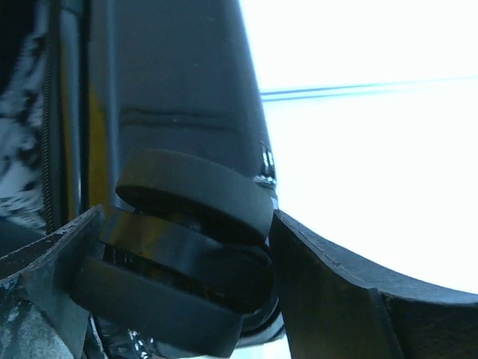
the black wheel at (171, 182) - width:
1.9cm.
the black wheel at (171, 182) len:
5.4cm.
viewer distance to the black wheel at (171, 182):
10.8cm.
